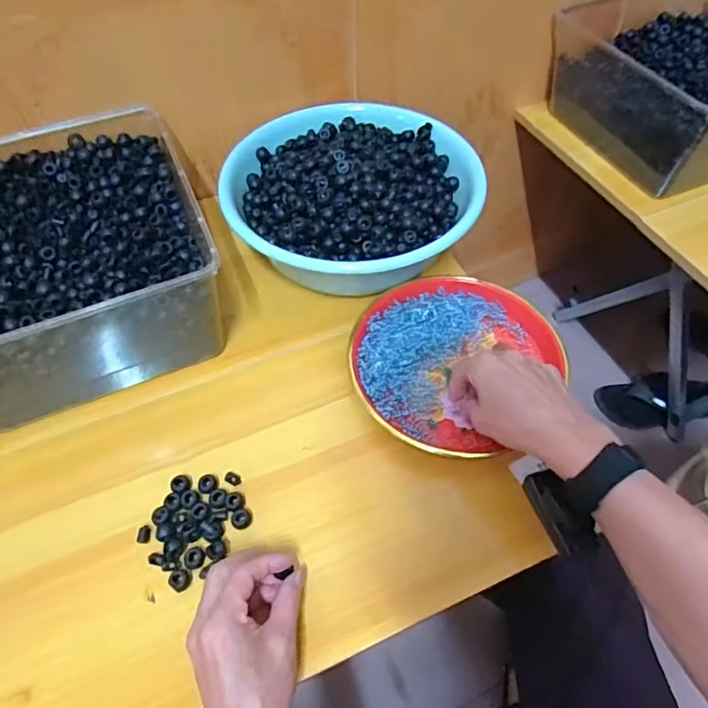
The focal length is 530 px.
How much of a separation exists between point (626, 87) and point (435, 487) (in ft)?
1.957

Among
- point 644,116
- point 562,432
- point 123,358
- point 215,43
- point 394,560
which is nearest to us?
point 562,432

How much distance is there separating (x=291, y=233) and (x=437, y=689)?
0.684m

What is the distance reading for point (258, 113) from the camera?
624 millimetres

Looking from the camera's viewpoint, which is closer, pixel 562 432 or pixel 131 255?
pixel 562 432

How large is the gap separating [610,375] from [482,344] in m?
0.663

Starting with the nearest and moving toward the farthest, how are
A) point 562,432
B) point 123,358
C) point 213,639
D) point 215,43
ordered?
point 213,639
point 562,432
point 123,358
point 215,43

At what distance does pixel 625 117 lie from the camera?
0.713 meters

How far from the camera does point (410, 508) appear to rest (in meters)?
0.478

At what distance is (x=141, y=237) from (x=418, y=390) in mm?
327

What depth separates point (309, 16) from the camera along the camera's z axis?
1.905ft

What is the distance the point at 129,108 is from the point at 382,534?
1.693ft

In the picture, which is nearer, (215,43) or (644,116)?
(215,43)

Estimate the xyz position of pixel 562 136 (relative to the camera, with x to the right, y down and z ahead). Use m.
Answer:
(0.302, -0.315, 0.764)

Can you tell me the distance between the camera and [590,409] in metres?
1.154

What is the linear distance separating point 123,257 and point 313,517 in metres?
0.324

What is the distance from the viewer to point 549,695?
0.508 m

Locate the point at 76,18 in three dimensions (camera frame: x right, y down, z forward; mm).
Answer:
(-270, -326, 512)

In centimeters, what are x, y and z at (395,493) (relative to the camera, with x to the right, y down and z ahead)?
(3.9, 12.9, 48.8)

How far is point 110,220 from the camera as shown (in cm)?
56.0

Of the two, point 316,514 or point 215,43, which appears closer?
point 316,514

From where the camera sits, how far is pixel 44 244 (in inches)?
20.97

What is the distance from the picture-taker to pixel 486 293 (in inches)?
23.40
